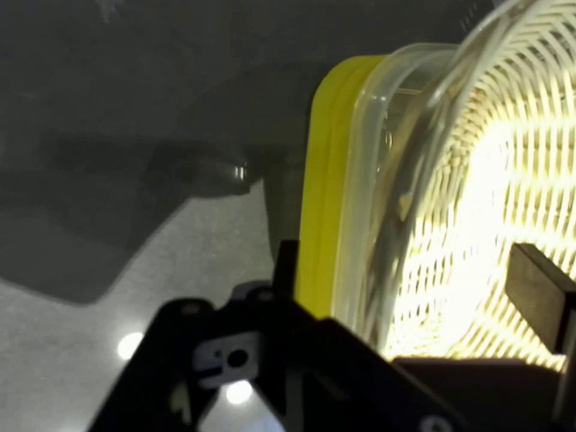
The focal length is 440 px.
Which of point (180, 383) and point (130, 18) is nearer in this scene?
point (180, 383)

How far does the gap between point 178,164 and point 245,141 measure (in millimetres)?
33

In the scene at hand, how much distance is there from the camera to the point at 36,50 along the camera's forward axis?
173 millimetres

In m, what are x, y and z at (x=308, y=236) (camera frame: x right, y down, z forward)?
(0.010, 0.009, 0.207)

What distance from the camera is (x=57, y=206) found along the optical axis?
0.194 m

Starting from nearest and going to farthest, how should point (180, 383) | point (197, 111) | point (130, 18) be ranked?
point (180, 383)
point (130, 18)
point (197, 111)

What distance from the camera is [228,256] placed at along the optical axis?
0.772 ft

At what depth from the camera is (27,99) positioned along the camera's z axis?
6.99 inches

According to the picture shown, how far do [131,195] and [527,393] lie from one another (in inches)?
6.87

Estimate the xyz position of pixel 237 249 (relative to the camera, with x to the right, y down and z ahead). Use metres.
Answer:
(-0.026, 0.018, 0.236)

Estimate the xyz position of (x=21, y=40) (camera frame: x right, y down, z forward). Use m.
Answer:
(-0.097, -0.064, 0.171)

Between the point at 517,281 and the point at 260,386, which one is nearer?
the point at 260,386

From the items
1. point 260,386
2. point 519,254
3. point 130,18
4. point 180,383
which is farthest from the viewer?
point 130,18

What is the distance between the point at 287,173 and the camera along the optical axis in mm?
232

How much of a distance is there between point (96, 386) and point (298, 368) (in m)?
0.176

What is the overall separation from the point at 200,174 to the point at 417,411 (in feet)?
0.544

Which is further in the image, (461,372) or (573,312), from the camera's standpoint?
(573,312)

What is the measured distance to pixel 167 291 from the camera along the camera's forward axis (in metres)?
0.228

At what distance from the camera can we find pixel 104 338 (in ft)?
0.732

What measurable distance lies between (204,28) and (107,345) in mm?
157

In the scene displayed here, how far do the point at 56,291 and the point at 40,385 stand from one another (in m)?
0.049

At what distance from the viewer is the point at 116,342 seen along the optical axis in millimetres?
226

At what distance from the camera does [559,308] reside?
0.401ft
